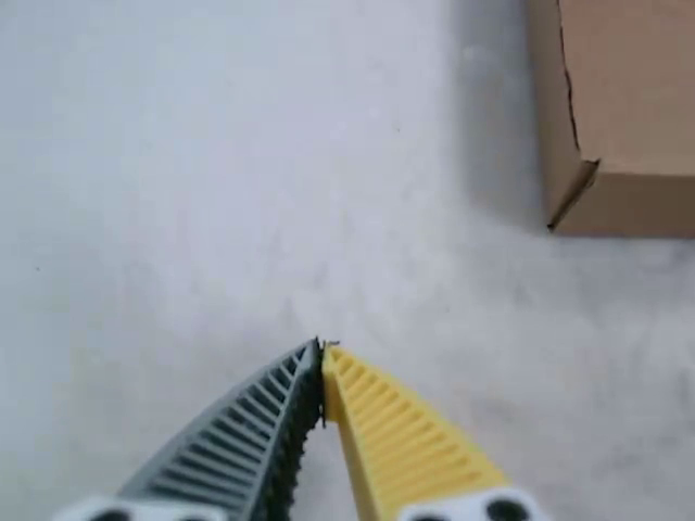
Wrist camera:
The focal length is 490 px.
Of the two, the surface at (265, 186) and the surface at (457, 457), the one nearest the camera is the surface at (457, 457).
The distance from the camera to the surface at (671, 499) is 13.9 cm.
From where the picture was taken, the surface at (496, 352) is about 15.9 cm away.
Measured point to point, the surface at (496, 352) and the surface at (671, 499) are 6.2 cm apart.
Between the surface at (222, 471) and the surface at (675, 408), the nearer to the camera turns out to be the surface at (222, 471).
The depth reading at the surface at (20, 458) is 16.0 cm.
